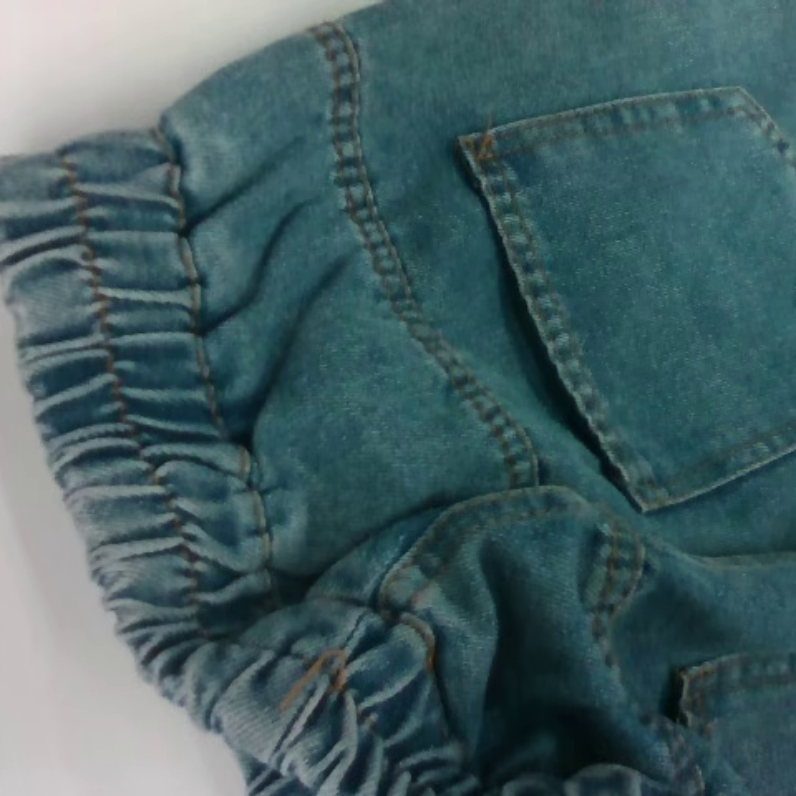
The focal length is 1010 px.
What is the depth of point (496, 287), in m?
0.277
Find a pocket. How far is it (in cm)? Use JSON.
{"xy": [689, 266], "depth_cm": 30.6}
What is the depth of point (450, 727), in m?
0.223
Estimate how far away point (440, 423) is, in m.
0.239
